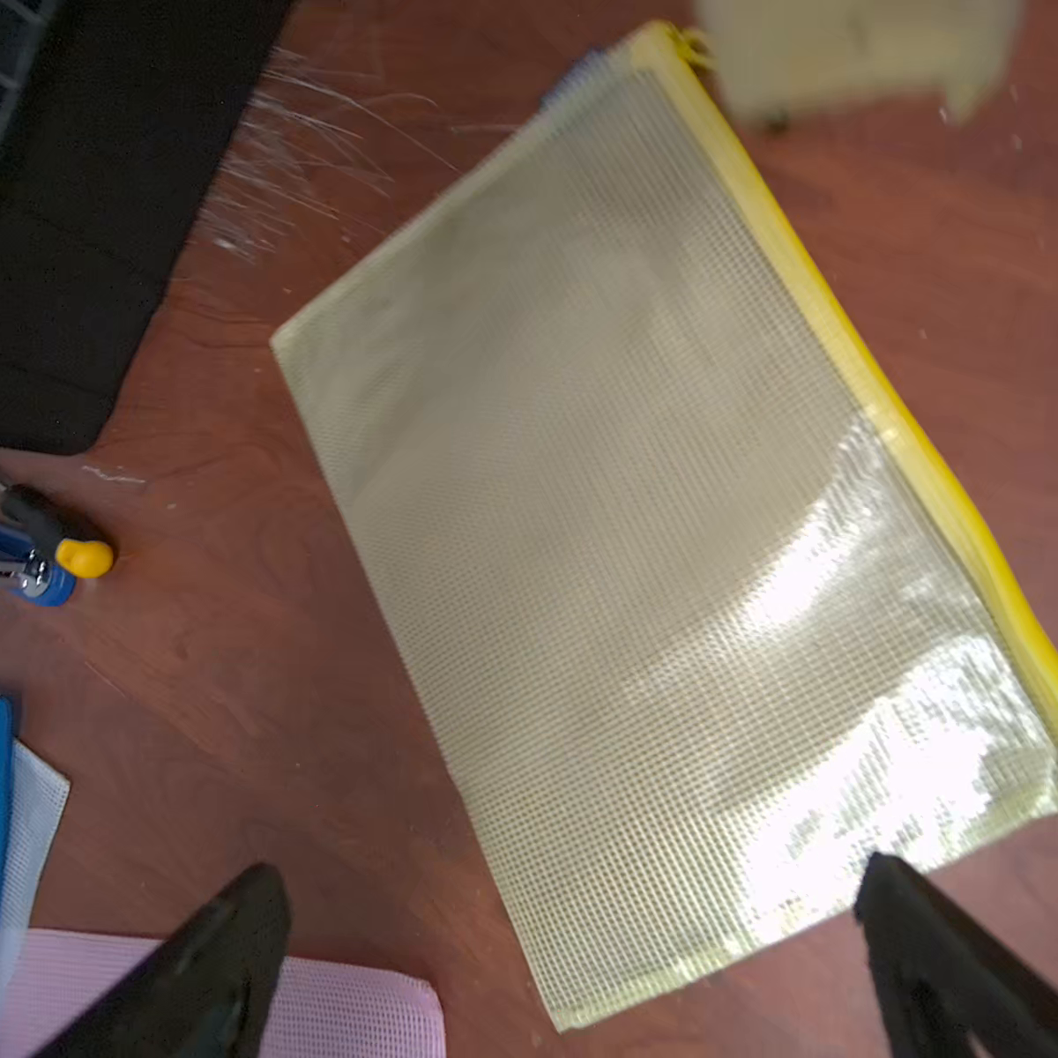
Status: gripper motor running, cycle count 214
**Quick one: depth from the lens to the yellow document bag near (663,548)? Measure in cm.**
25.7 cm

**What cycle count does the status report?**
214 cycles

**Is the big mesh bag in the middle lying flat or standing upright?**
Lying flat

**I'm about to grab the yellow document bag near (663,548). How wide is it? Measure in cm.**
24.9 cm

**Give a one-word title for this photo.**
Pouch

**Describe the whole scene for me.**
A yellowish mesh zip bag lies on a reddish-brown wooden surface, with light glaring off one end. Around it are a black object at the top left, a yellow and black item next to something blue on the left, parts of blue and pink mesh items at the lower left, and a blurry cream-coloured object at the top right. Two dark gripper fingers reach in from the bottom.

